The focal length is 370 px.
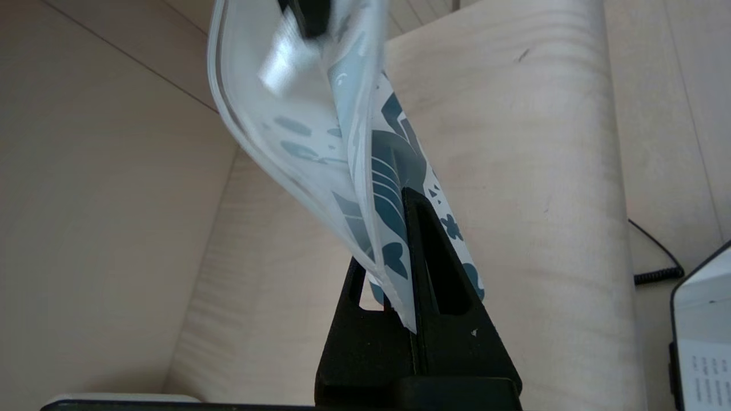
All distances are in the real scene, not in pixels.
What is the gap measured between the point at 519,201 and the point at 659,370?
2.425ft

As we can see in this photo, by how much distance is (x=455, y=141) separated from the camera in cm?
26.0

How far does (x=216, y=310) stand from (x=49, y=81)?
0.244 metres

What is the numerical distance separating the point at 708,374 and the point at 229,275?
67.6 cm

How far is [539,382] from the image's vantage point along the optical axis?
0.178 metres

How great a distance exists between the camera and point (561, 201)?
0.668 feet

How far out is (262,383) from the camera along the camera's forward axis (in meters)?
0.279

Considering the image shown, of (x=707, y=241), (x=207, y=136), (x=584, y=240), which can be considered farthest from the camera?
(x=707, y=241)

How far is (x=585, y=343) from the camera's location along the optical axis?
0.176 m

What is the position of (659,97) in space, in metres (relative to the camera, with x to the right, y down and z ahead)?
(0.726, -0.288, 0.921)

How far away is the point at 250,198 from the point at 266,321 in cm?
13.7

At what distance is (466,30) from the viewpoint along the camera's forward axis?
290 mm

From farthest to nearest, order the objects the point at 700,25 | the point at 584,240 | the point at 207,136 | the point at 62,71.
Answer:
the point at 700,25 → the point at 207,136 → the point at 62,71 → the point at 584,240

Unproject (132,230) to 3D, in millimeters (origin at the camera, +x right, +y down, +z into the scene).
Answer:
(-222, 17, 351)

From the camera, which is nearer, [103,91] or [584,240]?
[584,240]

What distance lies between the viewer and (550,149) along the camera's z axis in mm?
217

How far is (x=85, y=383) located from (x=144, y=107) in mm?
258

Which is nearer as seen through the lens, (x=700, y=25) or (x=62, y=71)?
(x=62, y=71)

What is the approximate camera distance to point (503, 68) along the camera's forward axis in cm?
25.7

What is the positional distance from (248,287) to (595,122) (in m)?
0.292

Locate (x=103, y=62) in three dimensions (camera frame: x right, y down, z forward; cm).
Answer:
(-24.7, -14.1, 34.6)

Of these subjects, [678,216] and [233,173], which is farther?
[678,216]

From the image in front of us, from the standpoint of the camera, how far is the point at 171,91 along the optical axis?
39.0cm
